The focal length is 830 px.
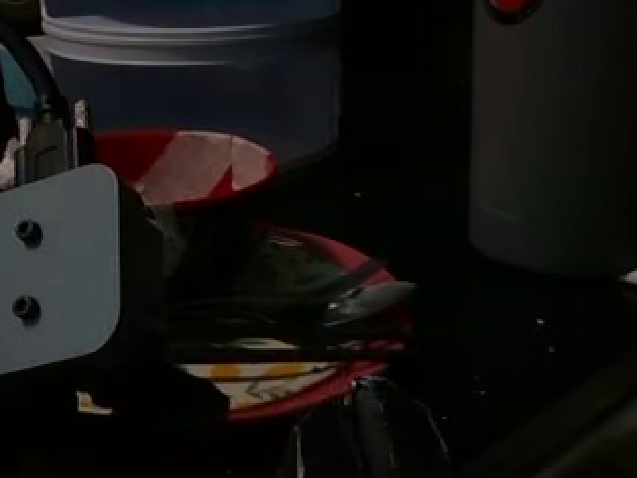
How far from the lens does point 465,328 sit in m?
0.415

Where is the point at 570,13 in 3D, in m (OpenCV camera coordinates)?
(0.122, -0.109, 0.410)

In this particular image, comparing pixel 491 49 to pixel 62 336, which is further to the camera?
pixel 491 49

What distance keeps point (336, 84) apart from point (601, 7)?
0.258 m

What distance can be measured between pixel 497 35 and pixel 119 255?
30.3 cm

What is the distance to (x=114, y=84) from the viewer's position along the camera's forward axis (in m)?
0.587

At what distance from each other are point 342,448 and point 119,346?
115mm

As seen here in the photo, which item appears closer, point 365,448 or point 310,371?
point 365,448

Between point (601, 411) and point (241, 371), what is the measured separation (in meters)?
0.176

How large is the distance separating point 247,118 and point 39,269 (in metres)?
0.409

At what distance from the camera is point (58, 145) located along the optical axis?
0.253m

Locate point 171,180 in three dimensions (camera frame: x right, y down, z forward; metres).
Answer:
(-0.085, -0.035, 0.480)

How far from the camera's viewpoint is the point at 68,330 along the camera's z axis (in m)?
0.192

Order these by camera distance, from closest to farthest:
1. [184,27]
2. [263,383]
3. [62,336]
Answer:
1. [62,336]
2. [263,383]
3. [184,27]

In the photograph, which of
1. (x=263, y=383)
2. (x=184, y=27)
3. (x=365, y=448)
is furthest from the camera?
(x=184, y=27)

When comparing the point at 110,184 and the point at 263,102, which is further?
the point at 263,102

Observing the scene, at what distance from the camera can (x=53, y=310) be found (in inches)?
7.70

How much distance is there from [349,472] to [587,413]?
0.336 meters

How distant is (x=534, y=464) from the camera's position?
1.191 ft

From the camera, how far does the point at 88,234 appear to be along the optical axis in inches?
7.83

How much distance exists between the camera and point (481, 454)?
0.343 m

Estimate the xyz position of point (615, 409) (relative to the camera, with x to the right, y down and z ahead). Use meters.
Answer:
(0.145, 0.083, 0.400)

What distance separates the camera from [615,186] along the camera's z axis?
437 millimetres
